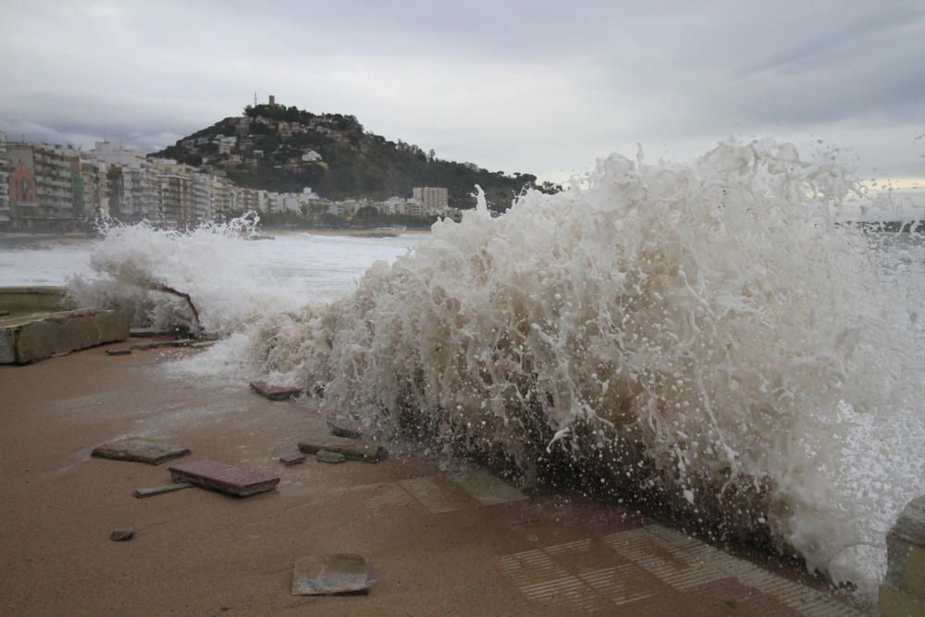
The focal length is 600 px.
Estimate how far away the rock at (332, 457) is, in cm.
390.4
